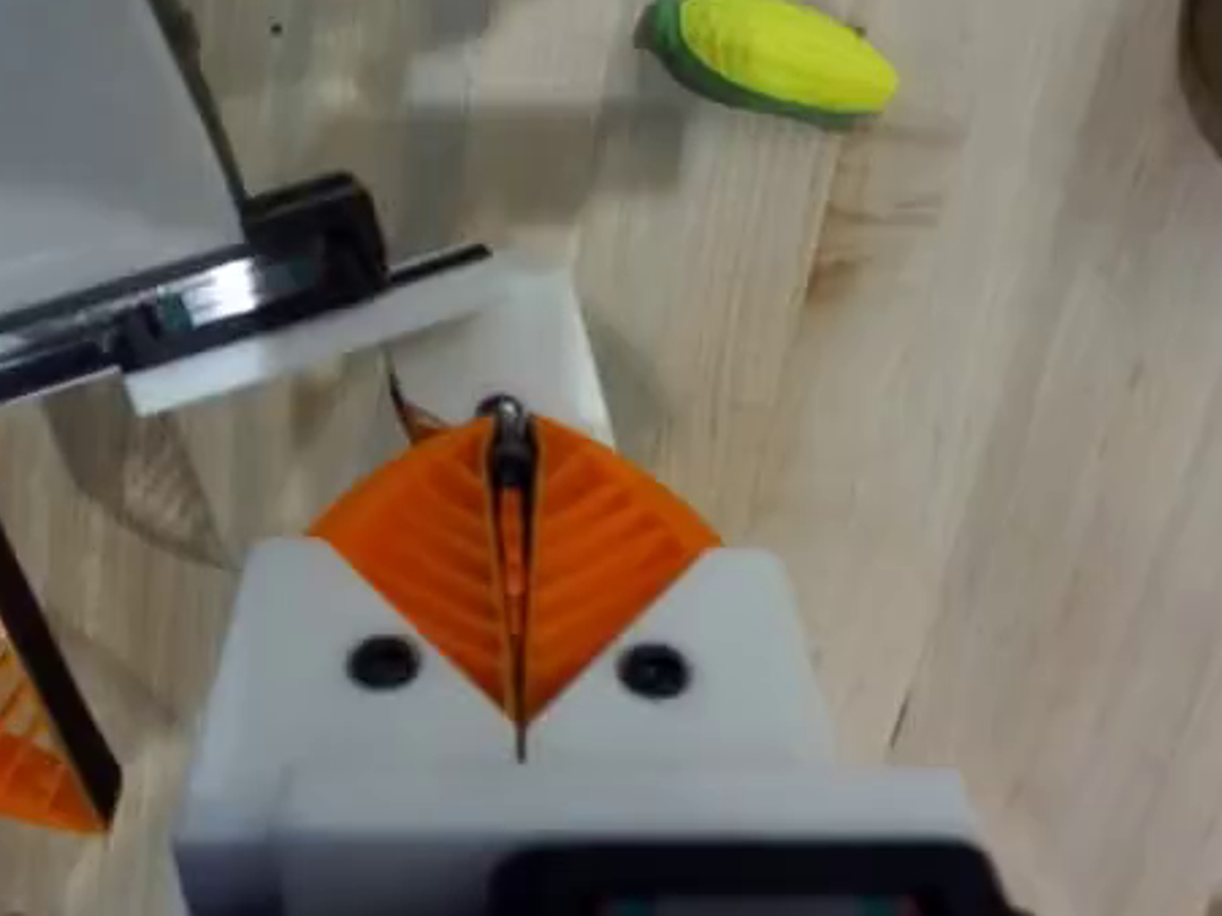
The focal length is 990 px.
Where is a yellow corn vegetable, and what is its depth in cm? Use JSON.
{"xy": [768, 55], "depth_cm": 32.9}
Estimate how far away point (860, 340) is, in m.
0.390
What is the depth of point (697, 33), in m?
0.327
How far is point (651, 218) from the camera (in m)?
0.370
